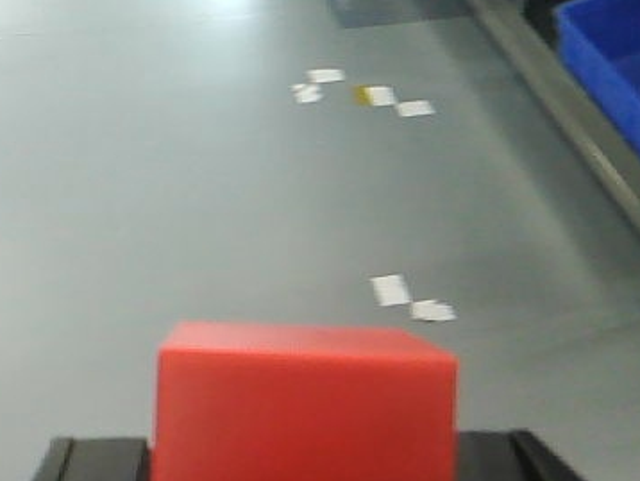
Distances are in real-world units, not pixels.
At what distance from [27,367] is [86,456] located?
1324mm

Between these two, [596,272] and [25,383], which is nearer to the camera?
[25,383]

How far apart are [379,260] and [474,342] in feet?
0.754

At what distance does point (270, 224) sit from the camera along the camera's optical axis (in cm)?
161.1

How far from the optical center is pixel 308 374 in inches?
3.99

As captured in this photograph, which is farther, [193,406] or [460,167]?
[460,167]

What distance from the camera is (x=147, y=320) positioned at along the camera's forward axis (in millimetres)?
1428

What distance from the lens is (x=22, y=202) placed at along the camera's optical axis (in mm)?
1624

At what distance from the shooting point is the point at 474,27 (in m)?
2.140

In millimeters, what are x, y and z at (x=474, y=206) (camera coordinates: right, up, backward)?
(290, 64, -1674)

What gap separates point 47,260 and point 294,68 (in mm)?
753

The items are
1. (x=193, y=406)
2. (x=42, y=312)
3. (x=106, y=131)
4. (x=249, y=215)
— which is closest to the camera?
(x=193, y=406)

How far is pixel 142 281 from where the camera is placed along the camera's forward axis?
1.493 m

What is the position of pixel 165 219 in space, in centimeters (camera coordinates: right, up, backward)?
(-28.4, 4.0, -160.9)

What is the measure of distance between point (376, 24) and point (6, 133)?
2.966 feet

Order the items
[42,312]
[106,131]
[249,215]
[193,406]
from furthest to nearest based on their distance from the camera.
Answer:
1. [106,131]
2. [249,215]
3. [42,312]
4. [193,406]

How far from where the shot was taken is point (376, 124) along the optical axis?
6.063ft

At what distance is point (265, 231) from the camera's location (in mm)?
1598

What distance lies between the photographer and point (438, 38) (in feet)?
6.893

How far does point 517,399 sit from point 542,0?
925 mm

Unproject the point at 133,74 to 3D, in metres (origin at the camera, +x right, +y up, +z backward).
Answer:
(-0.414, 0.369, -1.948)

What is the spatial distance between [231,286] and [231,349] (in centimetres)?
140.0

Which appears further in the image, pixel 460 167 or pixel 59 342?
pixel 460 167
